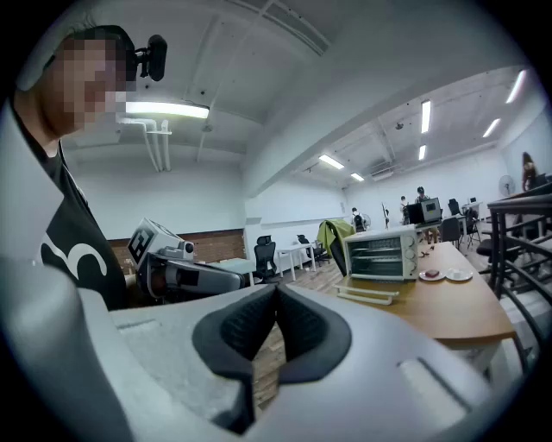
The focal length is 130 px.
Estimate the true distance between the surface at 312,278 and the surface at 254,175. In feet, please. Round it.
9 feet.
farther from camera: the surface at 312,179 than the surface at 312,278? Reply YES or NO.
YES.
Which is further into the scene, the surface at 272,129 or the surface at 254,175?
The surface at 254,175.
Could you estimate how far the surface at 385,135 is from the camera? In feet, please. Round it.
9 feet.
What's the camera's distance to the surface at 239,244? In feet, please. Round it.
10 feet.
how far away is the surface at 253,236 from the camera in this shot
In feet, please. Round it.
10 feet.
